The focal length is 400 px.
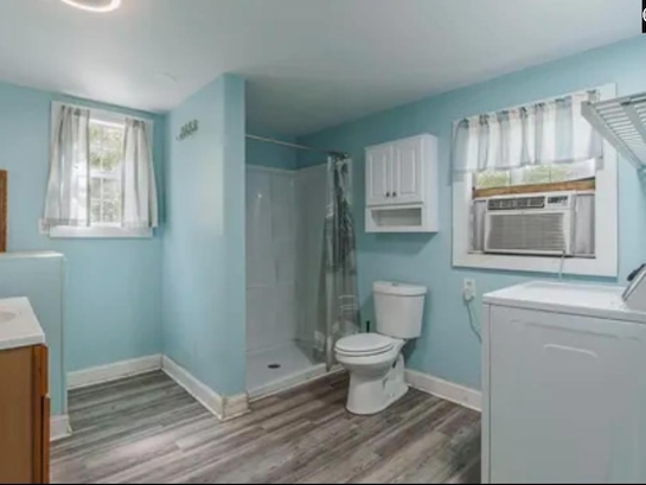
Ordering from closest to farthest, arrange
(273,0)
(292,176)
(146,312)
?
(273,0) < (146,312) < (292,176)

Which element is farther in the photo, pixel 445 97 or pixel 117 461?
pixel 445 97

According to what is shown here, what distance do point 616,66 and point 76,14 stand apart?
8.84 ft

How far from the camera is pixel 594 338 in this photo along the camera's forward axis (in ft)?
4.30

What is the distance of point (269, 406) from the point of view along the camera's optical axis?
8.74 ft

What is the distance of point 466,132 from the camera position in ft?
8.74

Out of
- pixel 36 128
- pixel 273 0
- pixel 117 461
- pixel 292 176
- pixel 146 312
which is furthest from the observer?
pixel 292 176

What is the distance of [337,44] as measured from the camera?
211 cm

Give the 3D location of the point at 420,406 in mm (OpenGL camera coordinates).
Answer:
(653, -1097, -2651)

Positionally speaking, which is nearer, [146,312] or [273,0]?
[273,0]

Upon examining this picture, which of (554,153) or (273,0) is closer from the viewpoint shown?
(273,0)

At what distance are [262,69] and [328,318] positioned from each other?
6.46ft

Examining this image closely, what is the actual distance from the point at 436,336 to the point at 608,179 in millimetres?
1448

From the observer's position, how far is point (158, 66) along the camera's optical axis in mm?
2405

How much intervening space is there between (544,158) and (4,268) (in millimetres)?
3059

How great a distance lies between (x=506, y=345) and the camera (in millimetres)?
1493

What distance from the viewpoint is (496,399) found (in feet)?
4.66

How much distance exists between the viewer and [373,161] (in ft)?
10.2

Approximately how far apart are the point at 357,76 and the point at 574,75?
1242 millimetres

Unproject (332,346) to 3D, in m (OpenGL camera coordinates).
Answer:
(0.08, -0.87, -3.30)

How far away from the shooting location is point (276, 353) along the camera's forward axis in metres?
3.81

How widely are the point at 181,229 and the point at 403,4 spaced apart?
2.19 metres

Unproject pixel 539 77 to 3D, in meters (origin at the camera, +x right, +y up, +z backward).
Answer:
(1.30, 0.99, -2.36)
